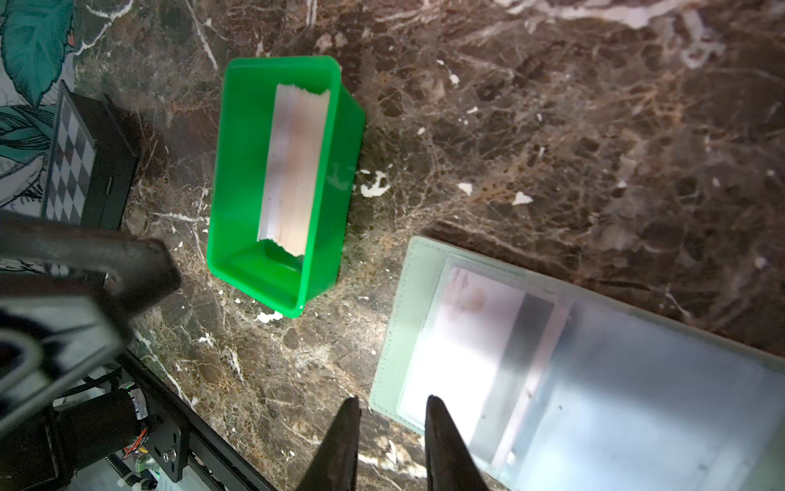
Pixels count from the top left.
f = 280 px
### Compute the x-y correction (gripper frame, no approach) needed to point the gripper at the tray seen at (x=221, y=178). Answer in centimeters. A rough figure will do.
11 centimeters left; 5 centimeters up

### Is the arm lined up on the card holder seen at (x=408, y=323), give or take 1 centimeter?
No

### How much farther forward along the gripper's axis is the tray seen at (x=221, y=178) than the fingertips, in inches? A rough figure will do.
5 inches

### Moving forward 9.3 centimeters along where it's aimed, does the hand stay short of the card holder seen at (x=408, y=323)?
No

